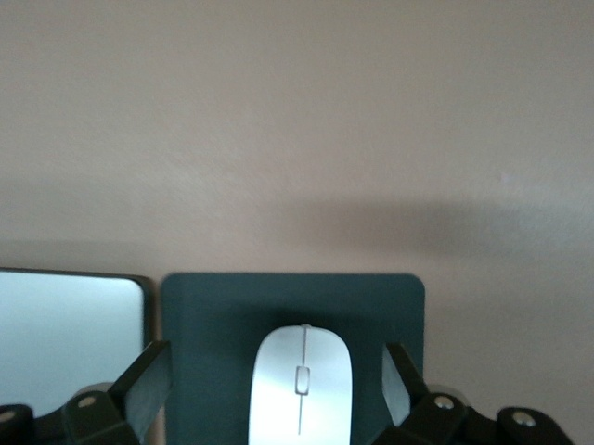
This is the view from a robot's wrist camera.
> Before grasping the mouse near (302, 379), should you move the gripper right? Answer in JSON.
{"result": true}
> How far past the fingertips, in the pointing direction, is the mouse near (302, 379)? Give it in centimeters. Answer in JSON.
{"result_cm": 4}
